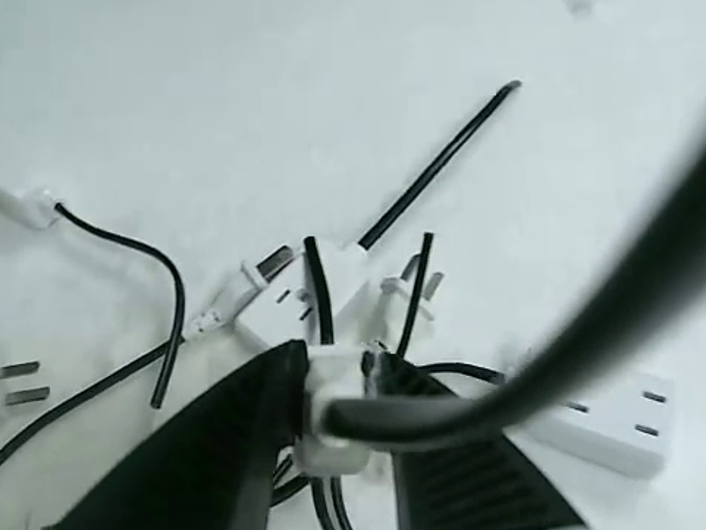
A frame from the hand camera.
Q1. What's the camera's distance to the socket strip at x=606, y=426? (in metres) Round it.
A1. Approximately 0.21 metres.

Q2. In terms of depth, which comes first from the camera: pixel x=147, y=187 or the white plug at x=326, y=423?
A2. The white plug at x=326, y=423, it seems.

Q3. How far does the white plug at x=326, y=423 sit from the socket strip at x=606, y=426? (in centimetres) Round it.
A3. I get 13 centimetres.

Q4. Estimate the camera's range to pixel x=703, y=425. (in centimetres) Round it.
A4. Approximately 23 centimetres.

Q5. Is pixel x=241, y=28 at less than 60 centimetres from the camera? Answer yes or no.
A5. Yes.

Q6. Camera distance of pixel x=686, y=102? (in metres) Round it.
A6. About 0.29 metres.

